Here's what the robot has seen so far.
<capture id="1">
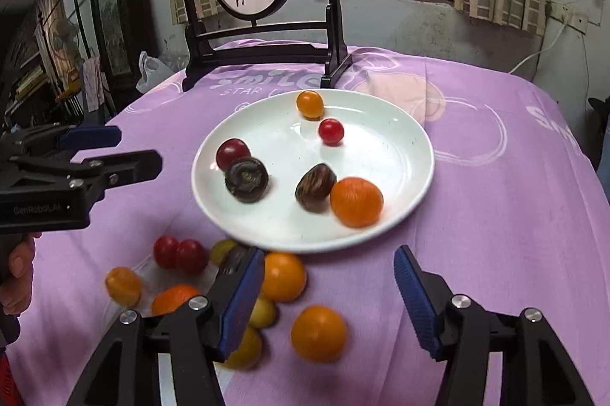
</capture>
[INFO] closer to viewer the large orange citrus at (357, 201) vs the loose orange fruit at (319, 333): The loose orange fruit.
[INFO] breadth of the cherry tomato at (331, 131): 3.0 cm.
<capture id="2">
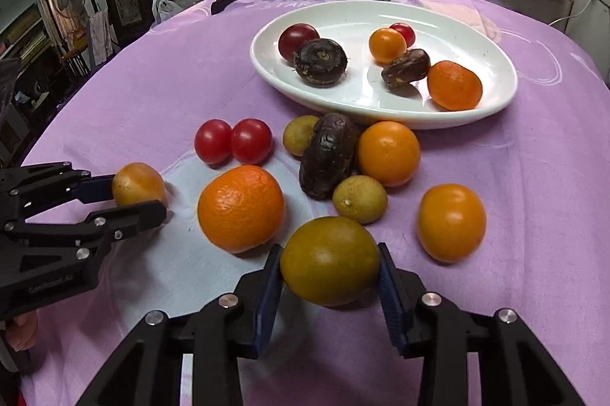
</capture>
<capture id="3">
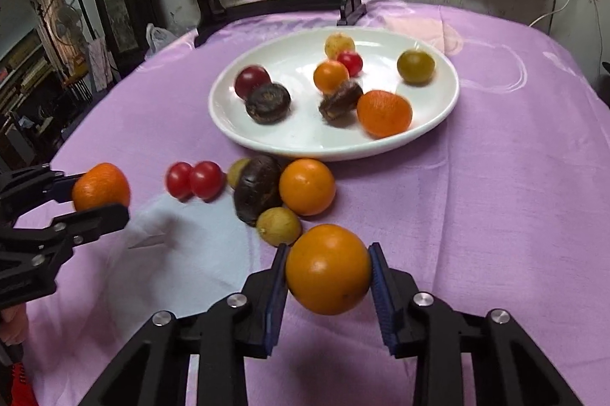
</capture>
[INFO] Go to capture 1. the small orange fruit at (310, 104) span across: 3.6 cm.
